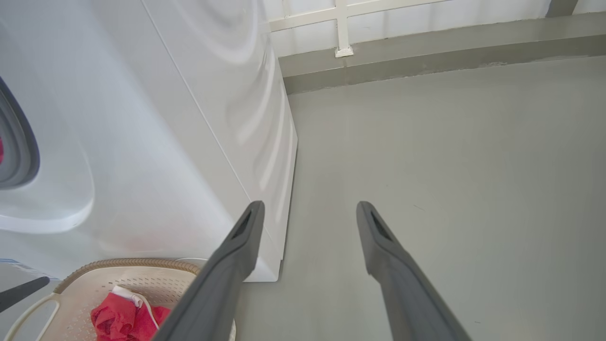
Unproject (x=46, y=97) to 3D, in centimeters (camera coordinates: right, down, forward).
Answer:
(-22.7, -8.3, 19.1)

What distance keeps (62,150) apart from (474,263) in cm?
62.8

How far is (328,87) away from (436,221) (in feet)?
2.513

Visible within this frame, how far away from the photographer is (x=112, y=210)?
28.2 cm

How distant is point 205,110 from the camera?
24.3 centimetres

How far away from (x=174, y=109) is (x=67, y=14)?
84mm

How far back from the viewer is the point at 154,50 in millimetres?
178

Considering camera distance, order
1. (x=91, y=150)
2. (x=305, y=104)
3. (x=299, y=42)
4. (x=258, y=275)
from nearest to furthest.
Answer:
(x=91, y=150)
(x=258, y=275)
(x=305, y=104)
(x=299, y=42)

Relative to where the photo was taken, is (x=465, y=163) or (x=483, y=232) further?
(x=465, y=163)

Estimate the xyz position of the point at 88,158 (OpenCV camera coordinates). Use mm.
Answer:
(-211, -31, 220)

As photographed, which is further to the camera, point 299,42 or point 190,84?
point 299,42

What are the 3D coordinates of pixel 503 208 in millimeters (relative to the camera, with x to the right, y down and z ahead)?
(421, 37, 475)

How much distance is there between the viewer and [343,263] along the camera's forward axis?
0.467 metres

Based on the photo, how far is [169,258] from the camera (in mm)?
383

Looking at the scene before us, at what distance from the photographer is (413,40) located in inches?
39.83

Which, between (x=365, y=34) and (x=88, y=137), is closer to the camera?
(x=88, y=137)

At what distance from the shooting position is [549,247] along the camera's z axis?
40.4 centimetres

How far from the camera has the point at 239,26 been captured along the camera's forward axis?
349mm

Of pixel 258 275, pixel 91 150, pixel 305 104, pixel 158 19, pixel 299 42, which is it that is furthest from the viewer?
pixel 299 42

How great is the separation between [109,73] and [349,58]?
3.402 ft

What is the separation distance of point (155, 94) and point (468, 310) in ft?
1.672

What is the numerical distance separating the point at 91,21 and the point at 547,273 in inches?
25.60

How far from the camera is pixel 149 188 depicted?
24.7 centimetres
